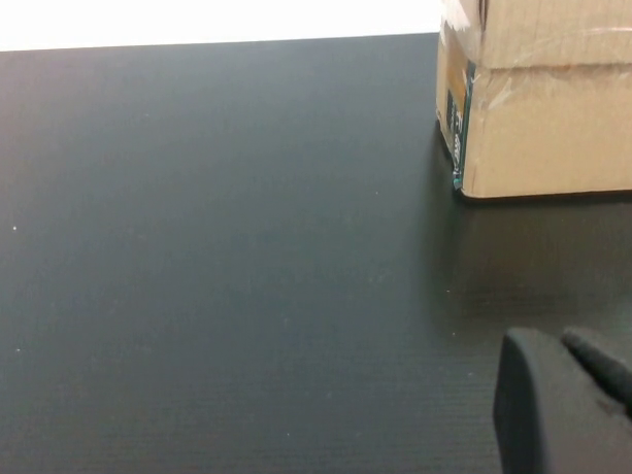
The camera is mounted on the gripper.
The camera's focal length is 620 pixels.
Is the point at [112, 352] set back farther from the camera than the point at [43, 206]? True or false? False
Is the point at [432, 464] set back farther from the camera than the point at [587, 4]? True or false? False
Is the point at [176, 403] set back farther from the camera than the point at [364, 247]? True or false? False
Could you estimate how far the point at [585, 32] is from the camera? 281 millimeters
